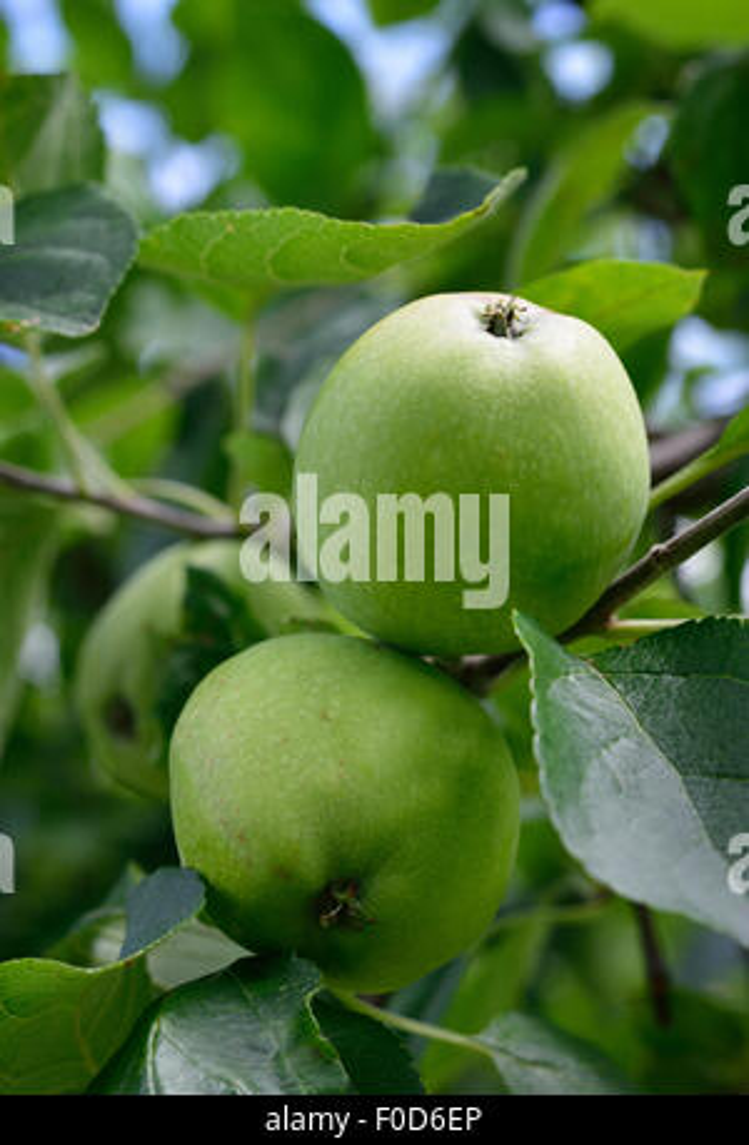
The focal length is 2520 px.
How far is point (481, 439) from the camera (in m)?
0.43
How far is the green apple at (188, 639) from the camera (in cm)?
58.3
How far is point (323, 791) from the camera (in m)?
0.43
